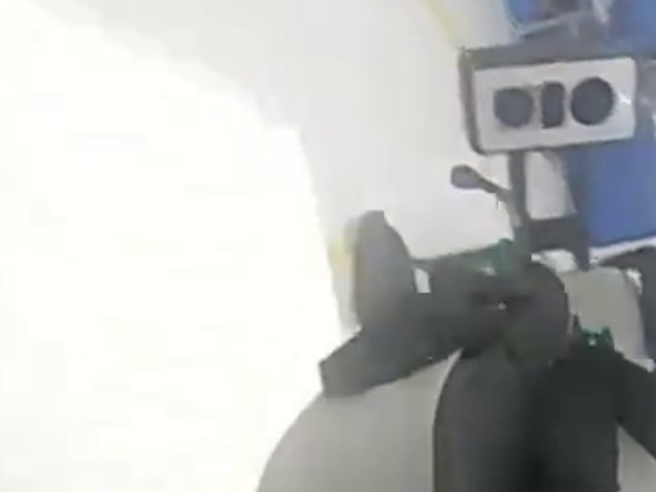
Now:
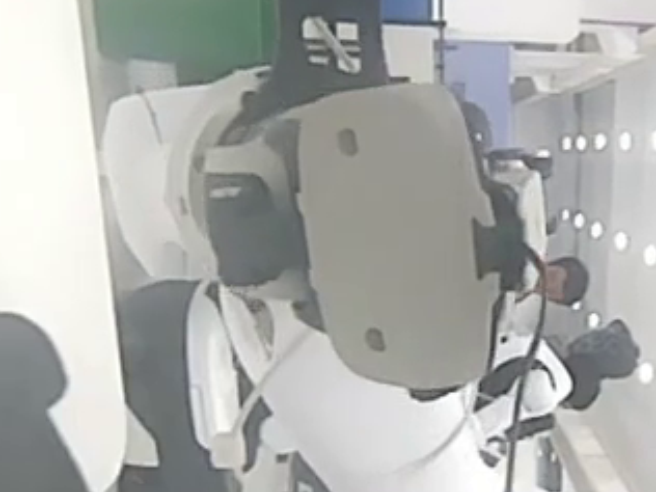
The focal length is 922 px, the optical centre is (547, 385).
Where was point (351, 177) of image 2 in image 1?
hidden
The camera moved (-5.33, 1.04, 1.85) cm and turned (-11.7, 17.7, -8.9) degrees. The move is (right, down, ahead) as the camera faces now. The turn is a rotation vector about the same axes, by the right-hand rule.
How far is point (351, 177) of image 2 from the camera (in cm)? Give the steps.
Same point in image 1: hidden, so can't triangulate
Depth ≈ 22.3 cm
